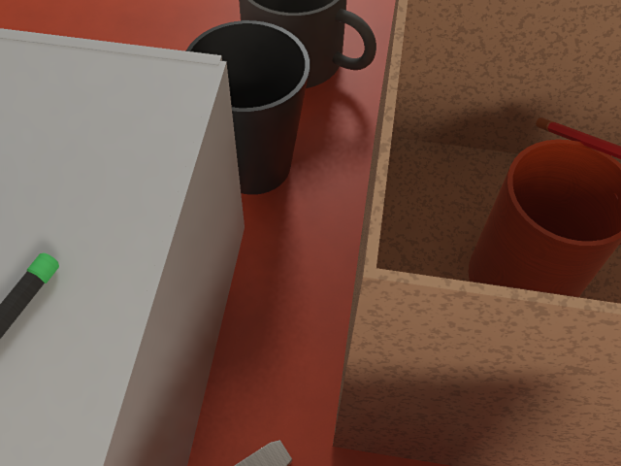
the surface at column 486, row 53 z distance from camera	18.6 in
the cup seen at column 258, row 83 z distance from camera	20.3 in
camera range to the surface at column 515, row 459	15.4 in
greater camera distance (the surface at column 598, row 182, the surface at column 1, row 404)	the surface at column 598, row 182
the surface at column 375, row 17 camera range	25.3 in
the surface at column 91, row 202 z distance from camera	12.6 in
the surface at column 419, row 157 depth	21.6 in
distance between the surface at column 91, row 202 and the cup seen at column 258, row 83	8.9 in
